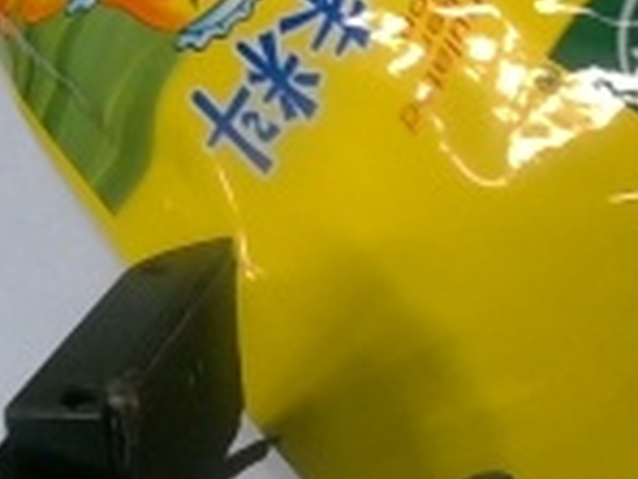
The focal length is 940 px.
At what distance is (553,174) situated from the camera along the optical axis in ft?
0.40

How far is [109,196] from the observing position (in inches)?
7.04

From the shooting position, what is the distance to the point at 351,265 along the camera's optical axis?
0.14 metres

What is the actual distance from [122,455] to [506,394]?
0.06 m

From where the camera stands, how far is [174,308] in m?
0.09

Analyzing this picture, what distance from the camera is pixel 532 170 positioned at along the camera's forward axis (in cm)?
12.2

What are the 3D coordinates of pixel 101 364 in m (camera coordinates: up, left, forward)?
(-0.010, 0.018, 0.079)

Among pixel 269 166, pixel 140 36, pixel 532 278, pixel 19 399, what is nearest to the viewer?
pixel 19 399

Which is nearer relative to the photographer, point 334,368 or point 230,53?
point 334,368

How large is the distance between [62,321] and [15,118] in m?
0.06

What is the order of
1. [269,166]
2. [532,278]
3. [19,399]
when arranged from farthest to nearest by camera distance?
[269,166] > [532,278] > [19,399]

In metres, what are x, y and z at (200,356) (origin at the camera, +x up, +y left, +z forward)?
(-0.011, 0.011, 0.092)

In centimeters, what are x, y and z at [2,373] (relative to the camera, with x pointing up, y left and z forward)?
(-2.5, 5.9, 18.1)

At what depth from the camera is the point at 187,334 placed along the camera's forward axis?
0.288 ft

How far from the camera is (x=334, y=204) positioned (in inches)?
5.52

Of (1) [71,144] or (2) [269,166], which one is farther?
(1) [71,144]

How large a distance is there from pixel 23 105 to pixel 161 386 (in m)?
0.14

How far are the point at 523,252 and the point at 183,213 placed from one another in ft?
0.21

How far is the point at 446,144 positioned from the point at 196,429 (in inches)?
2.31

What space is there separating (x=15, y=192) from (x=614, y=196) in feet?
0.43

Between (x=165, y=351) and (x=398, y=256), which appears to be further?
(x=398, y=256)

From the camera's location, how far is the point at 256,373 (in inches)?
5.63

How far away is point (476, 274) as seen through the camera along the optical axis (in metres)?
0.12
